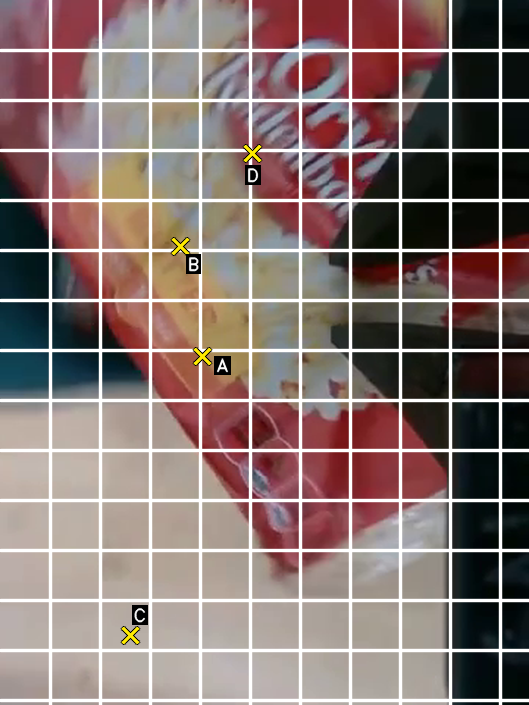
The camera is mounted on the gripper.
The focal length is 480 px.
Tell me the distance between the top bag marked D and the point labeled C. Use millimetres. 195 mm.
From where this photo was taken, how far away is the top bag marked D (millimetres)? 105 mm.
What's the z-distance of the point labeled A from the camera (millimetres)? 108 mm.
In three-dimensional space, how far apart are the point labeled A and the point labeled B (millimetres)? 26 mm.
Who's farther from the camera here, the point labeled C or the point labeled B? The point labeled C.
